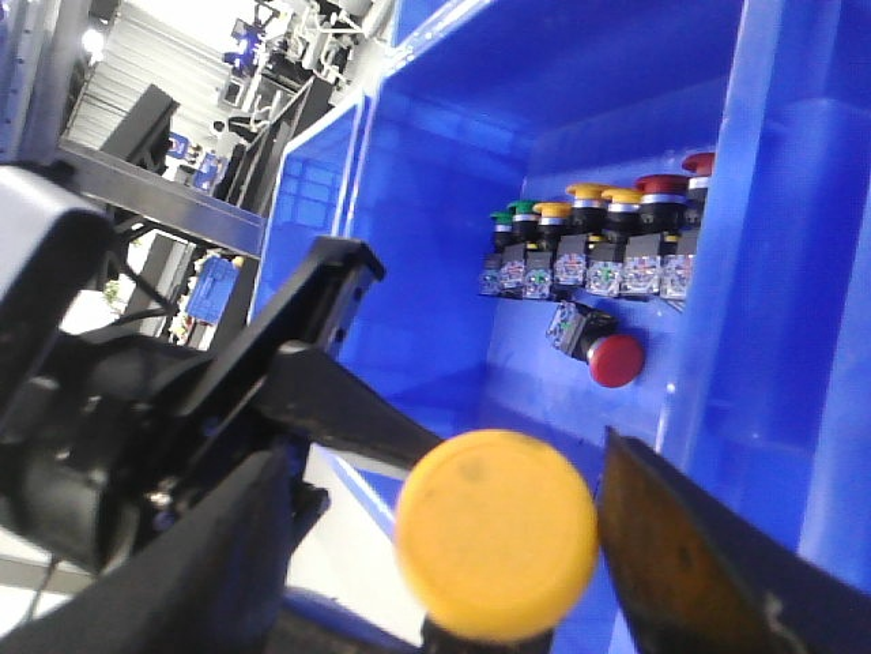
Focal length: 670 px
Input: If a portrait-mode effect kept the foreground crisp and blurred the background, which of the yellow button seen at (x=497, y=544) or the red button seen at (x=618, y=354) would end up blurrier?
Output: the red button
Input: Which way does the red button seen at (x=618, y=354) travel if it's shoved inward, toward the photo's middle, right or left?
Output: left
